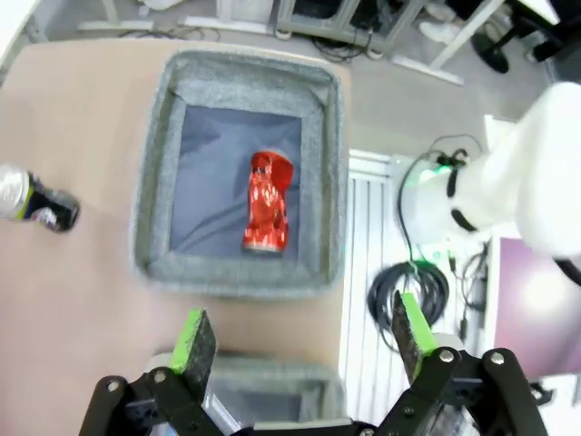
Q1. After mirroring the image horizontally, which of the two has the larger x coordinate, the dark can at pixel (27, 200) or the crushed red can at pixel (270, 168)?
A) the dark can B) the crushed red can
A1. A

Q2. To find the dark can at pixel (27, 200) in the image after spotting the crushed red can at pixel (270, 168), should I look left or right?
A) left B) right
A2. A

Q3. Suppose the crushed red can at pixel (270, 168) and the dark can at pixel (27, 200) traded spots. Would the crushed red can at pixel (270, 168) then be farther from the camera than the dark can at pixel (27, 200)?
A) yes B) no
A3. B

